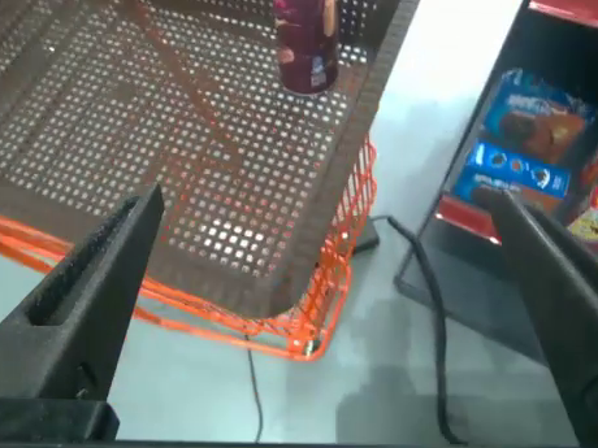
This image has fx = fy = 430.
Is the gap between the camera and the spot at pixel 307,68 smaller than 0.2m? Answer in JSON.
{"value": false}
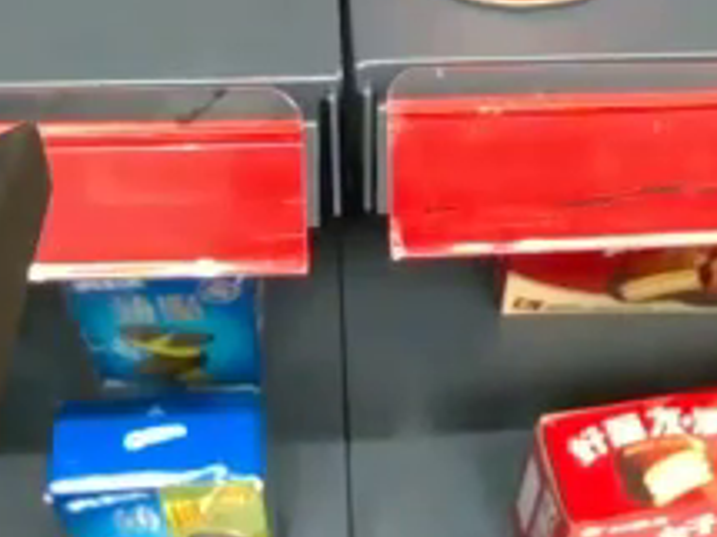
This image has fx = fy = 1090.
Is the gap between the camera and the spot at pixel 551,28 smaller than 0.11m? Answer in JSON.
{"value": false}
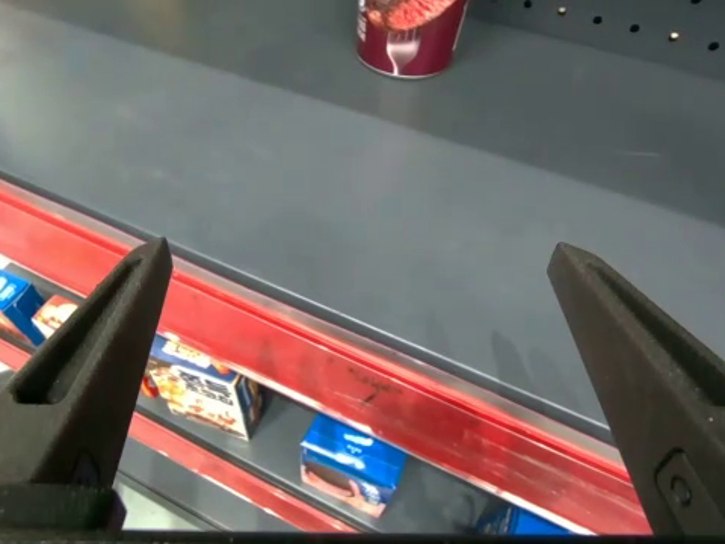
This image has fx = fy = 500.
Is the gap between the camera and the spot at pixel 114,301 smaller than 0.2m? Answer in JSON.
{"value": true}
